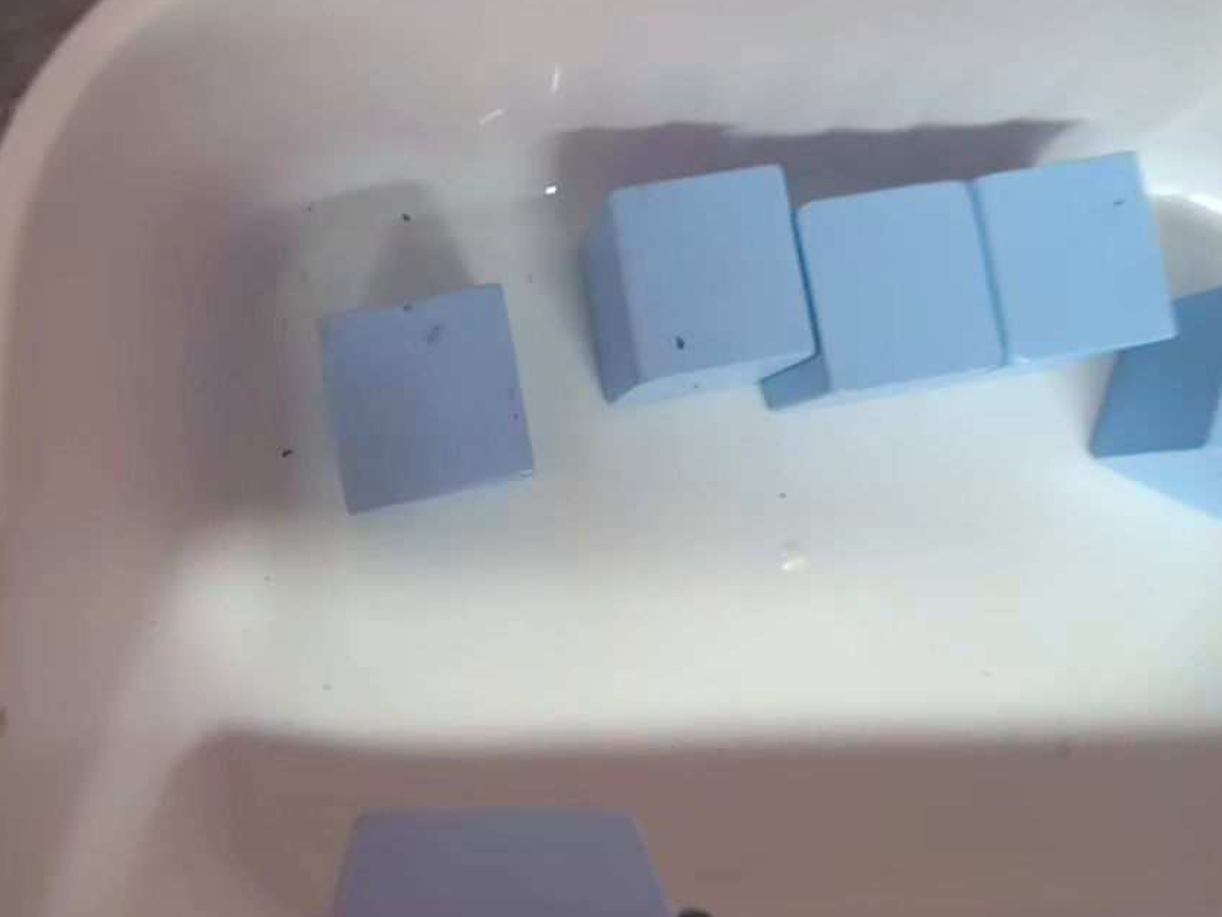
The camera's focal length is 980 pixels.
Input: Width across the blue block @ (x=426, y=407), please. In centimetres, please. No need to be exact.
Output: 3 centimeters.
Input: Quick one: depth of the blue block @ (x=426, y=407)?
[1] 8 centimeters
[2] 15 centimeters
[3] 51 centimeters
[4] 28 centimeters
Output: [2]
